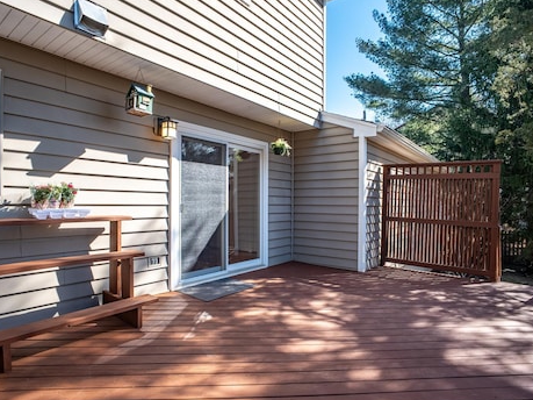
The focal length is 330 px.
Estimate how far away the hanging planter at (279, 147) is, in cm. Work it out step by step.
Opposite edges: (269, 147), (292, 147)
Actual size ~ 33.3 cm
Size in pixels = 292 - 269 = 23 px
Depth = focal length * actual size / size in pixels = 330 * 33.3 / 23 = 477.8 cm
